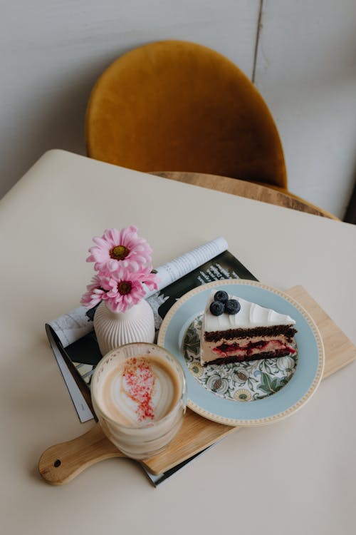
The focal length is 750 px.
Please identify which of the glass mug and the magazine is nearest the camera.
The glass mug.
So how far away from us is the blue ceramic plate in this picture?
~86.0 centimeters.
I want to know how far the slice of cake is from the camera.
~91.2 centimeters.
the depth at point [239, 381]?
~89.2 centimeters.
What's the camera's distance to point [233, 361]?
~91.8 centimeters.
